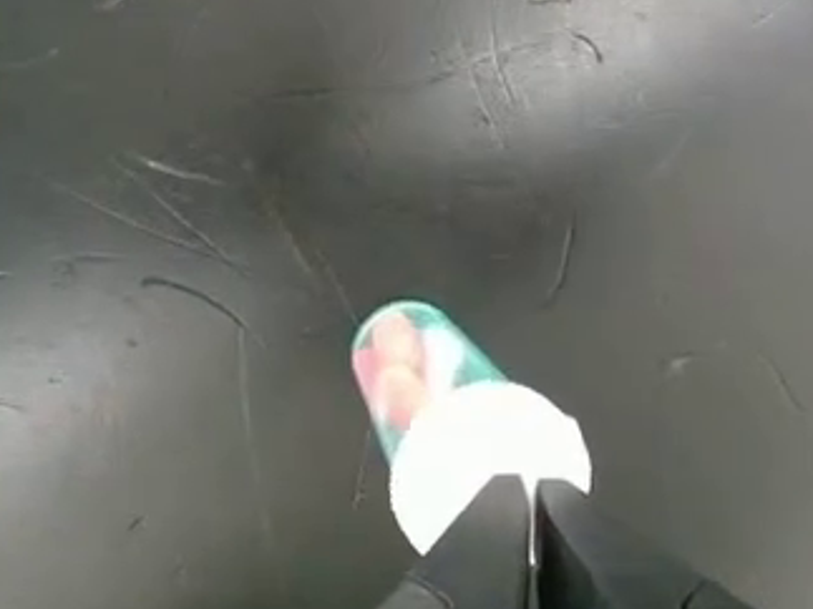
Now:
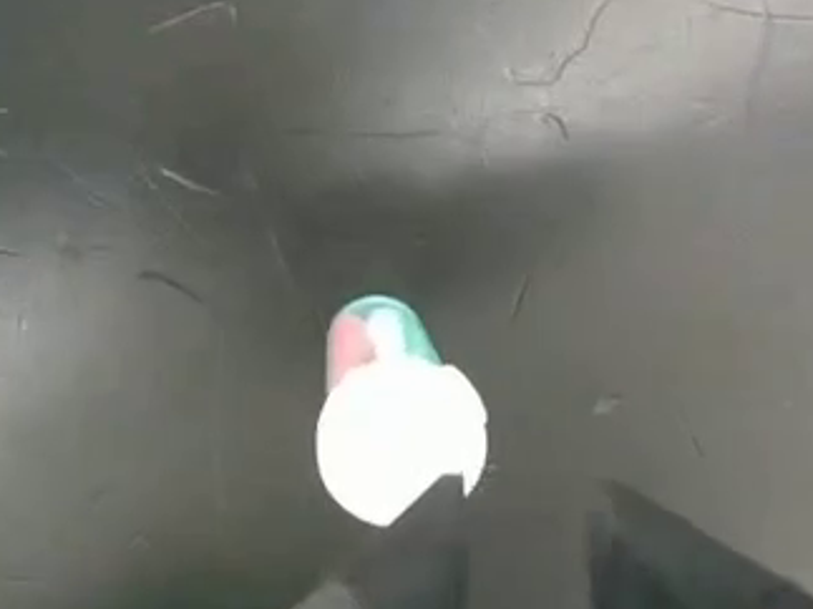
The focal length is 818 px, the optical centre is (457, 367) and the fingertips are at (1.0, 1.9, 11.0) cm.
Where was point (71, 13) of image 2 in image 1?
out of view
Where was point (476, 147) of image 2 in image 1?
[498, 85]
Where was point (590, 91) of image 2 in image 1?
[622, 3]
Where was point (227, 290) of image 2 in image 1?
[240, 288]
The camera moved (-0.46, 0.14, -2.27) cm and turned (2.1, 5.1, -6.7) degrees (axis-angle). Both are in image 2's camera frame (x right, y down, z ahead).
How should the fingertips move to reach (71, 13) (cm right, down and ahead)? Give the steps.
In image 1: out of view, so can't triangulate
Depth by eye ≈ 15.7 cm
Right of the camera = (x - centre x) · depth / focal length = (71 - 457) · 15.7 / 818 = -7.4 cm
Down from the camera = (y - centre y) · depth / focal length = (13 - 367) · 15.7 / 818 = -6.8 cm
From the fingertips = (right, down, depth) - fingertips = (-7.4, -6.8, 15.7) - (1.0, 1.9, 11.0) = (-8.4, -8.7, 4.7) cm
Between the fingers? no
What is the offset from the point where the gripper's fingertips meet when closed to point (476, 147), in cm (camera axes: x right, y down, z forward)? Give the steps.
In image 1: (498, 85)
Lens distortion: small
Corrected for the turn = (498, 85) rotated by (-2.1, -5.1, 6.7) degrees = (456, 121)
Shift in y = 121 - 147 = -26 px
Pixels from centre = 121 - 367 = -246 px
Depth = (focal length · move down - pixels from centre · move ahead) / shift = (818 · 0.14 - (-246) · (-2.27)) / (-26) = (114.52 - 558.42) / (-26) = -443.9 / (-26) = 17.1 cm
Right of the camera = (x - centre x) · depth / focal length = (476 - 457) · 17.1 / 818 = 0.4 cm
Down from the camera = (y - centre y) · depth / focal length = (147 - 367) · 17.1 / 818 = -4.6 cm
From the fingertips = (right, down, depth) - fingertips = (0.4, -4.6, 17.1) - (1.0, 1.9, 11.0) = (-0.6, -6.5, 6.1) cm
Between the fingers? no
